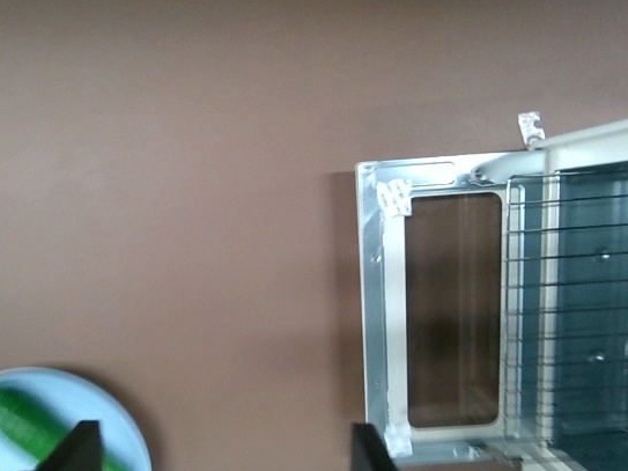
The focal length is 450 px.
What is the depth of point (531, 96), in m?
0.425
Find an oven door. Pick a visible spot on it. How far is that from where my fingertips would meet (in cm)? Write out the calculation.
Where the fingertips would meet: pixel (235, 425), depth ≈ 15.5 cm
Oven door: pixel (431, 308), depth ≈ 45.4 cm
Forward = object depth − fingertip depth = 45.4 − 15.5 = 29.9 cm
Right of the fingertips ≈ 18.2 cm
Down from the fingertips ≈ -1.7 cm
Straight-line distance = √(forward² + right² + down²) = √(29.9² + 18.2² + (-1.7)²) = 35.0 cm
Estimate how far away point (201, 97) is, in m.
0.419
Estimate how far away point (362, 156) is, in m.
0.432
